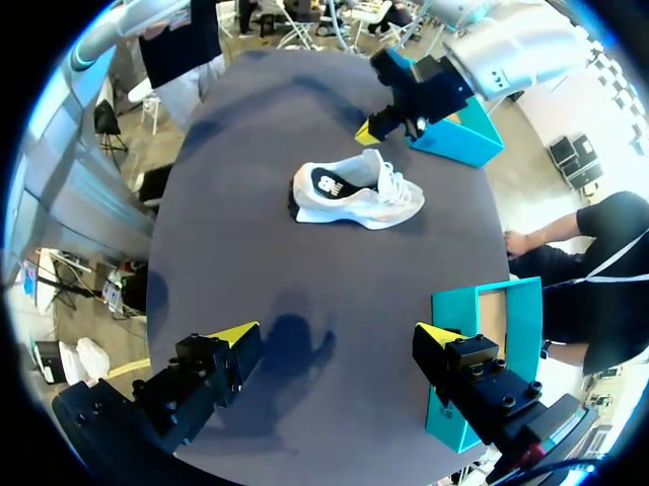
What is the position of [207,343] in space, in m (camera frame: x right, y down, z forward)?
(-0.053, 0.038, 0.068)

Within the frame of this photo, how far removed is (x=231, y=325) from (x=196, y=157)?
0.41 meters

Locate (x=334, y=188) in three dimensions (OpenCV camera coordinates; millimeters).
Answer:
(-8, -112, 385)

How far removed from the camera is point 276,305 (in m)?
0.38

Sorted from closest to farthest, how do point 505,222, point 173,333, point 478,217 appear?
point 173,333 < point 478,217 < point 505,222

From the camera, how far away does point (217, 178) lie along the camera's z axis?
1.363 feet

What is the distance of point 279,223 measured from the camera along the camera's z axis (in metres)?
0.42

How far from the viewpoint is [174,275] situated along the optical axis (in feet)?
1.14

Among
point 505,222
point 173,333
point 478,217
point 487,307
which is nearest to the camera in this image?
point 173,333

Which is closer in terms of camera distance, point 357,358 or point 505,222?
point 357,358

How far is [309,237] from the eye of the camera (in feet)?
1.39

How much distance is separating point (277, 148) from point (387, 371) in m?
0.57

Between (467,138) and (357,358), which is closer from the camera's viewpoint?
(357,358)

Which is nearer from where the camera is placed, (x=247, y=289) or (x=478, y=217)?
(x=247, y=289)

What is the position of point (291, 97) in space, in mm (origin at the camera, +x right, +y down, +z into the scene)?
(-143, -459, 517)

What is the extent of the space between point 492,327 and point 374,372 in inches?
14.25

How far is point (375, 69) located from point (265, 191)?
1.102 ft

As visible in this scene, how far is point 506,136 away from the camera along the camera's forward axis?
2.13 meters

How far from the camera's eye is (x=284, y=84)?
53.0 cm

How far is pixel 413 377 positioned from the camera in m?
0.39

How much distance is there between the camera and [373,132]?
0.27 metres

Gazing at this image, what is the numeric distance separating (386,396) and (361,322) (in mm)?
185

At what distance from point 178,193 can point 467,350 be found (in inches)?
22.09
